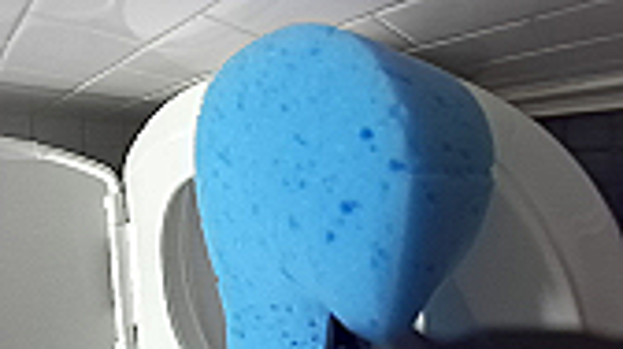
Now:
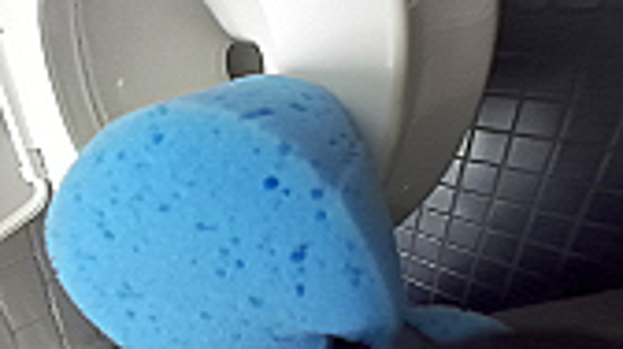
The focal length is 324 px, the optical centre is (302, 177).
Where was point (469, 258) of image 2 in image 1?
out of view
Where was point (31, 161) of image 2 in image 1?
[127, 335]
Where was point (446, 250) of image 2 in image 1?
out of view
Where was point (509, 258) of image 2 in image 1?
out of view
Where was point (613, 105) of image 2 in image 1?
out of view
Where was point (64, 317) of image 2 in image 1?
out of view
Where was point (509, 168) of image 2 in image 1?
out of view
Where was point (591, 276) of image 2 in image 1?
out of view
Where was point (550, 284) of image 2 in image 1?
out of view
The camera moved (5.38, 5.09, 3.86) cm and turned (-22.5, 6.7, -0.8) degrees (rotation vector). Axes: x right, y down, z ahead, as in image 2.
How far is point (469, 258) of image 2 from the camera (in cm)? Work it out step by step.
Match in image 1: out of view, so can't triangulate
Depth ≈ 55.3 cm
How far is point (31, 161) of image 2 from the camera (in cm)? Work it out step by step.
Match in image 1: (127, 335)
Lens distortion: small
With the camera's turn undone = (127, 335) rotated by (22.5, -6.7, 0.8) degrees = (95, 200)
Disparity in x = 95 - 31 = 64 px
Pixels from centre = 95 - 302 = -207 px
Depth = (focal length · move right - pixels from centre · move ahead) / disparity = (324 · 5.38 - (-207) · 3.86) / 64 = (1743.12 - (-799.02)) / 64 = 2542.14 / 64 = 39.7 cm
